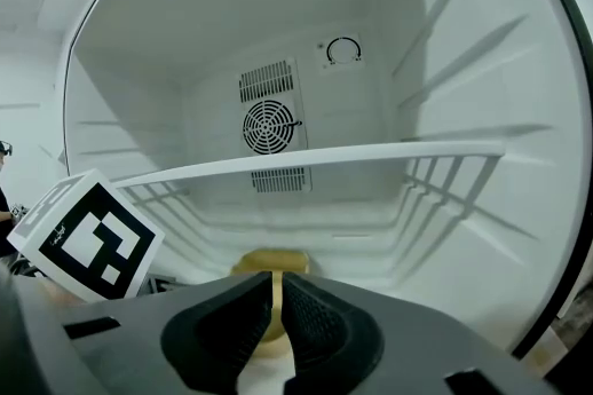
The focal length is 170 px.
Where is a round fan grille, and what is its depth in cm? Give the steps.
Position in the image: (269, 123)
Endpoints: (249, 146), (288, 107)
Size in the image = sqrt((288 - 249)**2 + (146 - 107)**2) = 55 px
Real size ~ 8.4 cm
Depth = focal length * real size / size in the image = 170 * 8.4 / 55 = 26.0 cm
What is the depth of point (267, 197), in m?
0.290
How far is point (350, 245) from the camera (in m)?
0.256
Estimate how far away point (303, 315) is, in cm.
8.0
